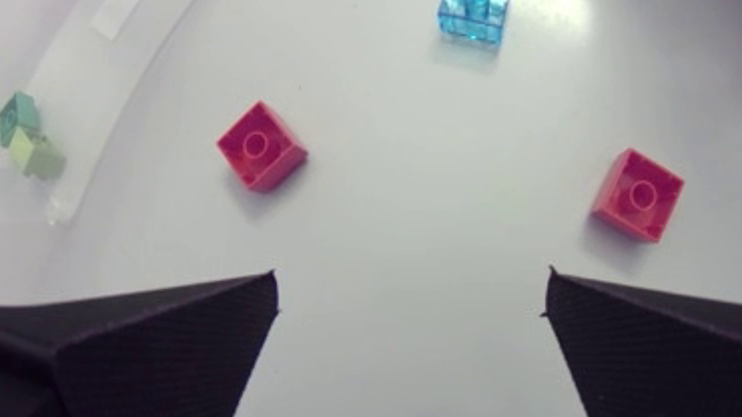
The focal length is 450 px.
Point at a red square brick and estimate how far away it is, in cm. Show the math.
Pixel: (263, 147)
Edges: (235, 173), (285, 127)
Size in the image = sqrt((285 - 235)^2 + (173 - 127)^2) = 68 px
True size ≈ 3.4 cm
Distance = focal length * true size / size in the image = 450 * 3.4 / 68 = 22.5 cm
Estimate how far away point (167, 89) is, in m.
0.25
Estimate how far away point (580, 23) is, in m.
0.22
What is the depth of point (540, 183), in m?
0.21
